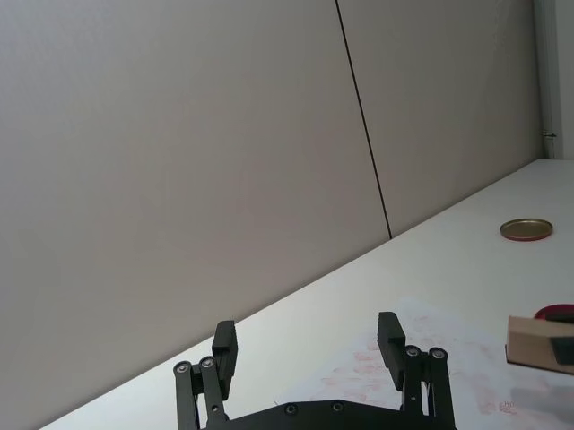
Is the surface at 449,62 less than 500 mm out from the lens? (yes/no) no
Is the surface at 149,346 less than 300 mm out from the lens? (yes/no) no
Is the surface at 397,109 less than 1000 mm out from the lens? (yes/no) yes
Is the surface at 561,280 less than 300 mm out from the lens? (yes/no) no
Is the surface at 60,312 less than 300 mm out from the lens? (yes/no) no
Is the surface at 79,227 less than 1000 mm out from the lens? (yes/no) yes
